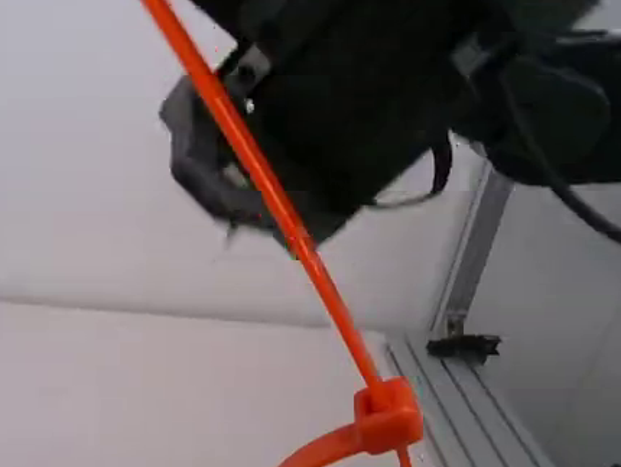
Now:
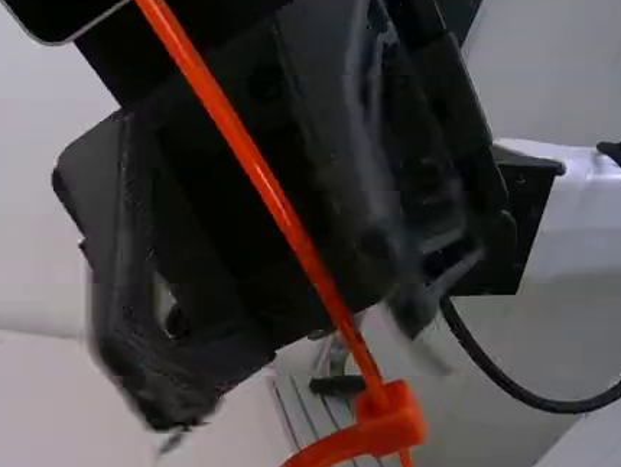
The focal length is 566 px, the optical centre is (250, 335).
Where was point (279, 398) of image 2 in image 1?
[395, 362]
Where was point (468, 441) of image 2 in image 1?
[607, 402]
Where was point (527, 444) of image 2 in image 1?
out of view
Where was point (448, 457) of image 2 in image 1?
[584, 420]
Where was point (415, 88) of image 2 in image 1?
moved
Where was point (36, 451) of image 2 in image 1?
[162, 422]
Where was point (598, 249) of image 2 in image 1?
out of view
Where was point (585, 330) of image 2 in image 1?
out of view
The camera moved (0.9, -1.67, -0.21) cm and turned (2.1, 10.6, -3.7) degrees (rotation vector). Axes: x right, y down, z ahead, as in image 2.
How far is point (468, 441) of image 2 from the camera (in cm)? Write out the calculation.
Same point in image 1: (607, 402)
Lens distortion: small
Corrected for the turn = (607, 402) rotated by (-2.1, -10.6, 3.7) degrees = (471, 434)
Parallax in y = 434 - 441 = -7 px, too small to triangulate
Depth ≈ 118.5 cm
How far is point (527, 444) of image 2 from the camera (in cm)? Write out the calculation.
Same point in image 1: out of view, so can't triangulate
Depth ≈ 121.6 cm
